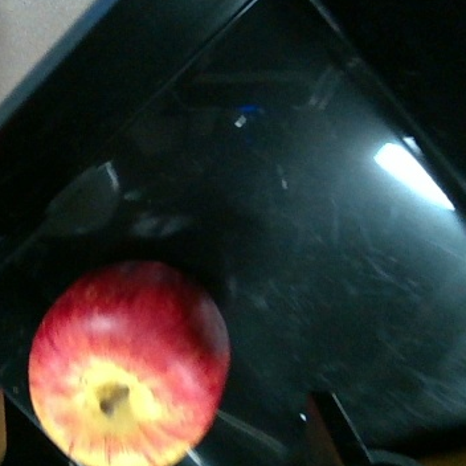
**From the camera, how far is the red-yellow apple located at [129, 367] in cm?**
16.1 cm

**Width of the red-yellow apple located at [129, 367] please. Measure in cm.**
6.5 cm

